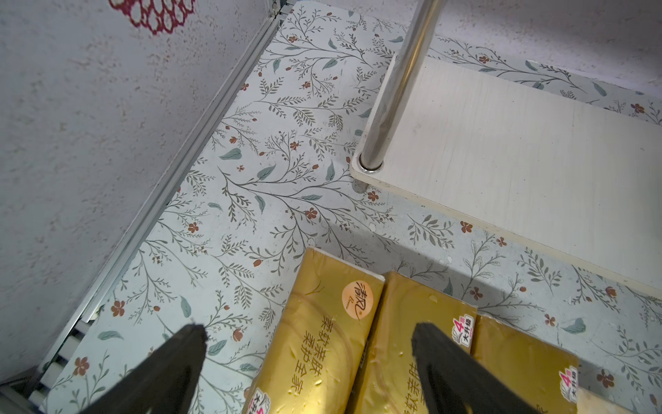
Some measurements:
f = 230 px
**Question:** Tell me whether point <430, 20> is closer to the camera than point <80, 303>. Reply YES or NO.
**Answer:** YES

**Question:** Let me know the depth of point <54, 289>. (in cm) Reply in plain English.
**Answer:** Looks like 28.6 cm.

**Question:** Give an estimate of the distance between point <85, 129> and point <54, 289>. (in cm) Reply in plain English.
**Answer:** It comes to 19.0 cm.

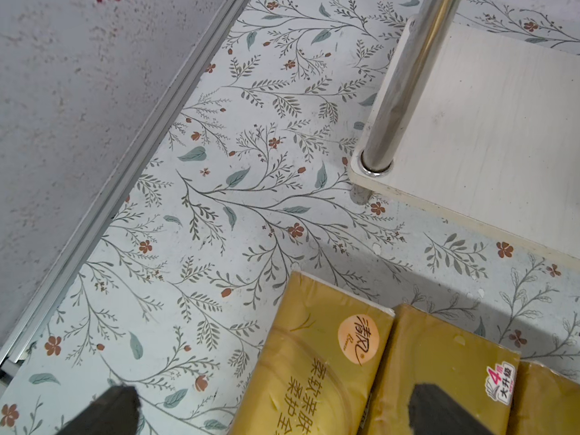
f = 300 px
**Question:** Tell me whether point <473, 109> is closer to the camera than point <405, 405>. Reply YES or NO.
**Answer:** NO

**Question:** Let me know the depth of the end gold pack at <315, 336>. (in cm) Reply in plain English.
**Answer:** Looks like 21.3 cm.

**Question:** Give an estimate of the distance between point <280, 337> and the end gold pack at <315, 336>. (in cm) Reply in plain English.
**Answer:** It comes to 2.5 cm.

